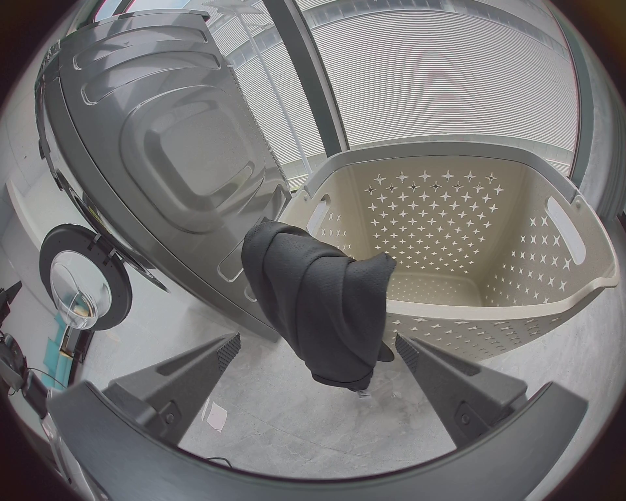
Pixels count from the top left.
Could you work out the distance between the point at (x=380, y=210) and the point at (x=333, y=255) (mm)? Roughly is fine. 260 mm
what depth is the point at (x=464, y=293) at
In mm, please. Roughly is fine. 341 mm
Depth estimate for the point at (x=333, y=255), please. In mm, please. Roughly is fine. 120 mm
